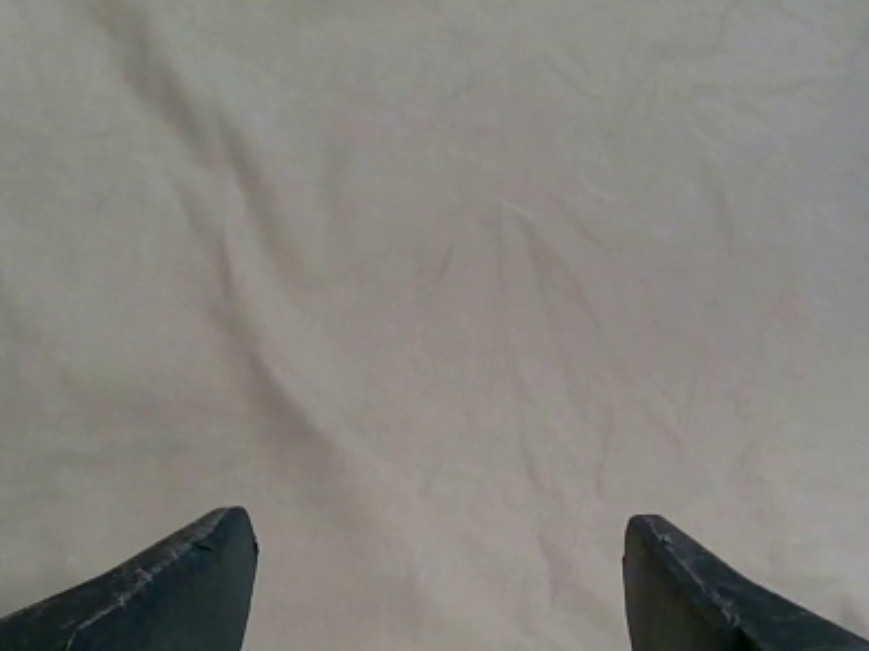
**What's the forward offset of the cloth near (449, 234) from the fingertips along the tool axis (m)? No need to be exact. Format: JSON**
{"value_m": 0.13}

